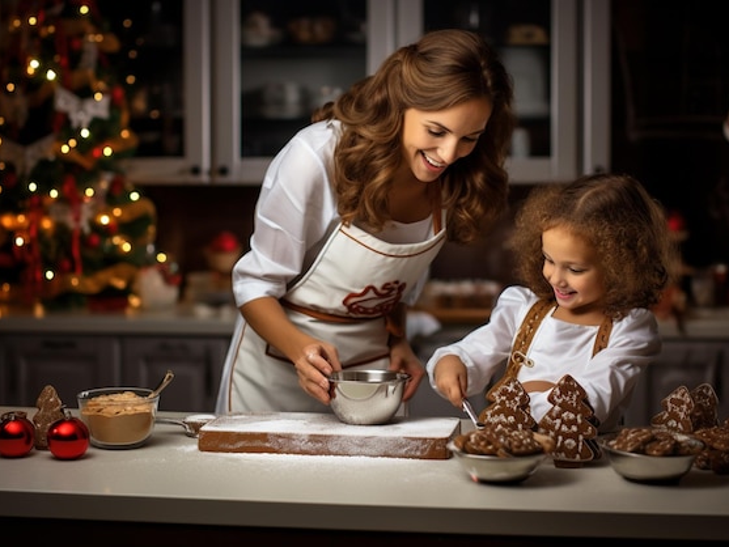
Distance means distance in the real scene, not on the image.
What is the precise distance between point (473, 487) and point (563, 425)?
197 millimetres

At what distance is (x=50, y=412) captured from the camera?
61.6 inches

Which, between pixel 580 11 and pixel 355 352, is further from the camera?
pixel 580 11

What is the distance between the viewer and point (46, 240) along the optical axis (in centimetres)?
339

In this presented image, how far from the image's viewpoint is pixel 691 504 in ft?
4.10

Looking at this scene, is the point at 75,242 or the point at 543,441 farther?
the point at 75,242

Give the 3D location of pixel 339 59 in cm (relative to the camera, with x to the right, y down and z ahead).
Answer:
(-9, -76, 366)

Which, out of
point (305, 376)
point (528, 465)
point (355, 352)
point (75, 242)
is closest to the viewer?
point (528, 465)

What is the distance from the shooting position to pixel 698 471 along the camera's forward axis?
1.42 m

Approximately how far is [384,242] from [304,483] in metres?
0.71

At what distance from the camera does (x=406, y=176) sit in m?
1.98

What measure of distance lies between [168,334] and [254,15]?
3.87ft

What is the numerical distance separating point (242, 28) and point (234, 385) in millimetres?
1840

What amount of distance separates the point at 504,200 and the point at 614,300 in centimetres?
41

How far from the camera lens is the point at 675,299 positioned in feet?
10.6

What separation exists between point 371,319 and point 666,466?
2.98 feet

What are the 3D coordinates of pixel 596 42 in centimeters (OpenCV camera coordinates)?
(77, -77, 344)

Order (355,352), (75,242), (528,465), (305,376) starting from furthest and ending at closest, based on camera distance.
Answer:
(75,242) > (355,352) > (305,376) > (528,465)

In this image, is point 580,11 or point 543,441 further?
point 580,11

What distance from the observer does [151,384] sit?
10.8 feet

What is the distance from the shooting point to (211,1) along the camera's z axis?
11.8 ft

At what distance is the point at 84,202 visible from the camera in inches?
134

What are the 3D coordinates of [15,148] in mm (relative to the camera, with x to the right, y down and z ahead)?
(-1162, -416, 3446)
